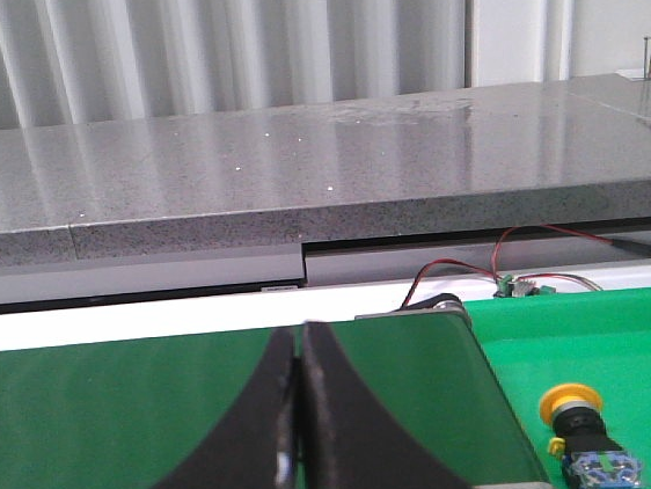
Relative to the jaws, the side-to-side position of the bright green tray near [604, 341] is 9in right.
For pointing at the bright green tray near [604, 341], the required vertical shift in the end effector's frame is down.
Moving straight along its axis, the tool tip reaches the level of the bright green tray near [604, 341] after 12in.
